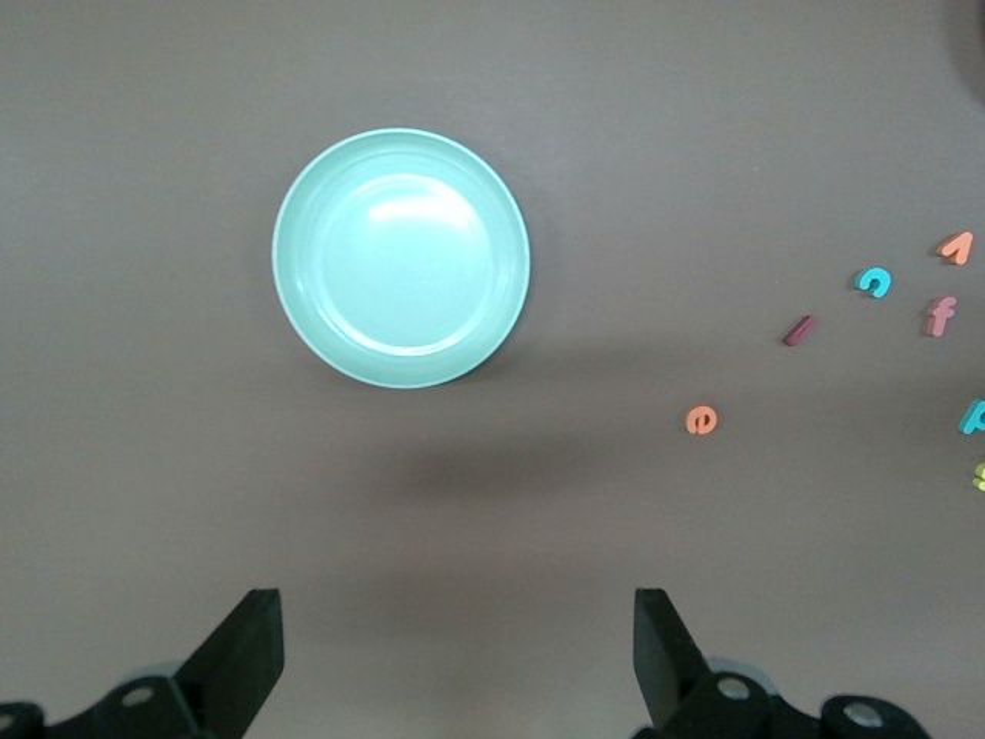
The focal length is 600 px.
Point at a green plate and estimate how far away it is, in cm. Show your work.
Pixel: (402, 250)
Opposite edges: (400, 130), (400, 387)
Size in pixels = 387 - 130 = 257 px
Real size ≈ 19.6 cm
Distance from the camera = focal length × real size / size in pixels = 600 × 19.6 / 257 = 45.8 cm
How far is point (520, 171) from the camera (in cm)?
46.8
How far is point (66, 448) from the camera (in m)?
0.512
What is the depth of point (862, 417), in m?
0.515
